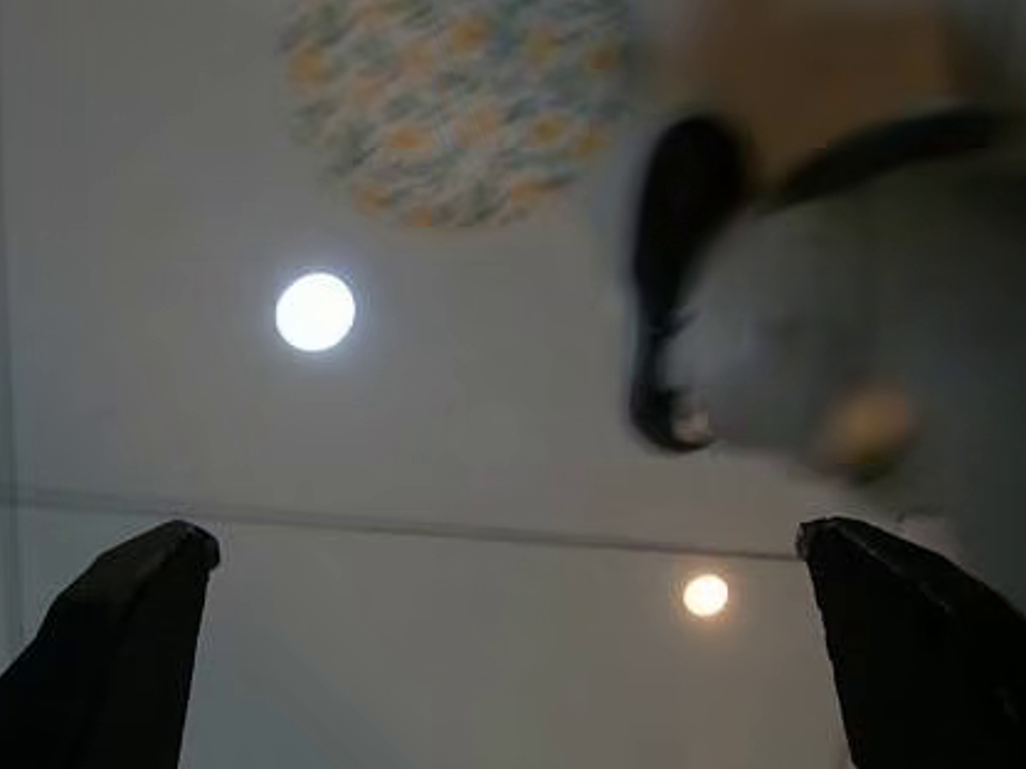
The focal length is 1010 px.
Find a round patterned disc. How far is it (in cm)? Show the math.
Pixel: (457, 55)
Opposite edges: (284, 52), (625, 52)
Apparent size = 625 - 284 = 341 px
Actual size ~ 20.0 cm
Distance = focal length * actual size / apparent size = 1010 * 20.0 / 341 = 59.2 cm
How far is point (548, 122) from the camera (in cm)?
60.0
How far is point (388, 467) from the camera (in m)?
0.66
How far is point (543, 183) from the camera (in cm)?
60.9
